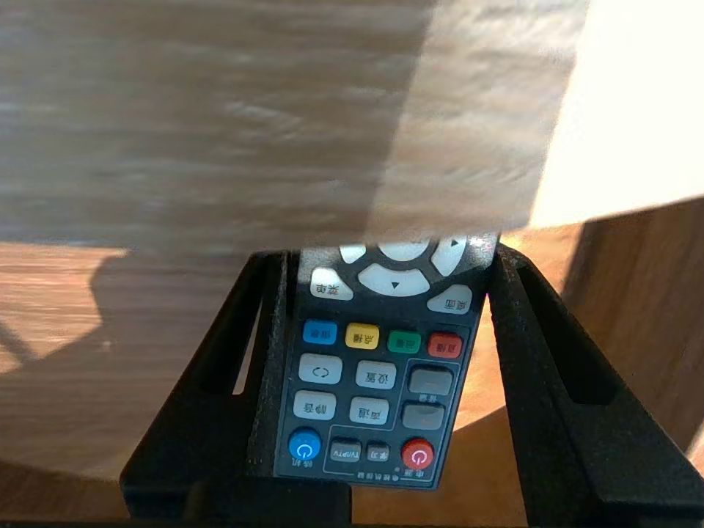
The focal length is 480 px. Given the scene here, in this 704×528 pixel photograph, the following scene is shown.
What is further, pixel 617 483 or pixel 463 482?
pixel 463 482

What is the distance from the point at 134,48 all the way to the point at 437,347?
83mm

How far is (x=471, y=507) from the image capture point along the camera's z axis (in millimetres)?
173

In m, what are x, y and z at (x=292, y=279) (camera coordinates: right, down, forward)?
(-0.013, 0.003, 0.107)

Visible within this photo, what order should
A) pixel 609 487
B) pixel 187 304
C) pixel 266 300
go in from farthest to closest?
pixel 187 304, pixel 266 300, pixel 609 487

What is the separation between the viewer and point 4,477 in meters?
0.176

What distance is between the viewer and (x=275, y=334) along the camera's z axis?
92 mm

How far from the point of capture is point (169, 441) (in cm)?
6.6

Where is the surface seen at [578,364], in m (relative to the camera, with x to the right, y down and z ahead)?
(0.039, 0.018, 0.082)

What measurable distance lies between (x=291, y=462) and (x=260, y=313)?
0.044 m

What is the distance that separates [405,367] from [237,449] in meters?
0.054

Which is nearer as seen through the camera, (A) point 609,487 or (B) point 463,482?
(A) point 609,487

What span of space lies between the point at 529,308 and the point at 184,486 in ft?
0.221

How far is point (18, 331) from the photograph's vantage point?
161 mm

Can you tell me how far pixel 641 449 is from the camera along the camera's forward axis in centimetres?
6.5

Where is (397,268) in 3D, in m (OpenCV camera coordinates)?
(0.010, 0.001, 0.107)

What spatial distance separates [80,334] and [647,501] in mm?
169

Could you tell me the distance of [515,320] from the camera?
0.093m

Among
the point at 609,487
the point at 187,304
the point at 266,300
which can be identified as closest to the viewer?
the point at 609,487

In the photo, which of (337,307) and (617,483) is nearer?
(617,483)

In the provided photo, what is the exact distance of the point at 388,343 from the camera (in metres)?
0.110

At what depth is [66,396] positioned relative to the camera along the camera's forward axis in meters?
0.174

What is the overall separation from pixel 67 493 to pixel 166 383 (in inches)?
2.42
